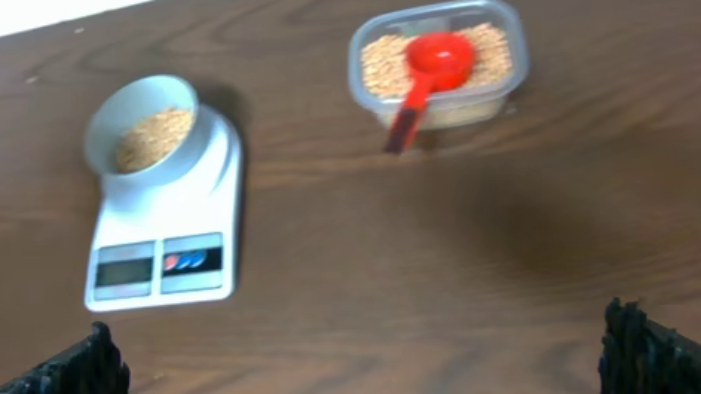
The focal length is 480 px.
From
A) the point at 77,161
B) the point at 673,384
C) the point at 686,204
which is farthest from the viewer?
the point at 77,161

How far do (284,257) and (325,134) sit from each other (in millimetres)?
141

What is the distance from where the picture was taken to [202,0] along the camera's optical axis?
2.194 ft

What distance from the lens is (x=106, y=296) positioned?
0.469 metres

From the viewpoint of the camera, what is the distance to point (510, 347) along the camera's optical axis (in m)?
0.384

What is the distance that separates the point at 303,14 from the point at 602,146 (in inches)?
15.17

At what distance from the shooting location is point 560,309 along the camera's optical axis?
38.8cm

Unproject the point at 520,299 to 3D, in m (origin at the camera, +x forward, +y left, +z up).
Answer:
(0.398, -0.140, -0.084)

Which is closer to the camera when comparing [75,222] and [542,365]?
[542,365]

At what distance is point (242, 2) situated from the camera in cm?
64.8

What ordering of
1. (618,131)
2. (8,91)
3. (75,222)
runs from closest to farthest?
(618,131) < (75,222) < (8,91)

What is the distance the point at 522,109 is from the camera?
18.86 inches

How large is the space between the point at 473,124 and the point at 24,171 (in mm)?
543

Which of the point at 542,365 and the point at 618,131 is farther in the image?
the point at 618,131

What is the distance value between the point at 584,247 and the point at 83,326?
475 mm

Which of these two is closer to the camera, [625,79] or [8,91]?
[625,79]

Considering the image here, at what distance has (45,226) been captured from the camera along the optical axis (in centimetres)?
54.7

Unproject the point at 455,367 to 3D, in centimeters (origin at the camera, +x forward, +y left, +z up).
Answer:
(38.6, -8.4, -13.6)

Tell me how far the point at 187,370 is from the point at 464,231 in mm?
278

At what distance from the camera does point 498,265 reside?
0.415 metres

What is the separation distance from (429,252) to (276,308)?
0.486 ft

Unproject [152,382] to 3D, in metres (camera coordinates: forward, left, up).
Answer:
(0.436, 0.179, -0.168)

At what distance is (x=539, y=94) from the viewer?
48.2 cm
